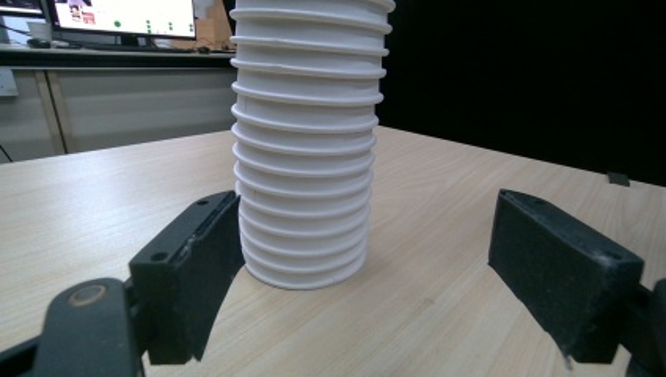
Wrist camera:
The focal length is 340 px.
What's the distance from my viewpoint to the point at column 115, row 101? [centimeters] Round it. around 137 cm
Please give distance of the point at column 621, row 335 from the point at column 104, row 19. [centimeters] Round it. around 193 cm
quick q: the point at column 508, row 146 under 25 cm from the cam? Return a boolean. false
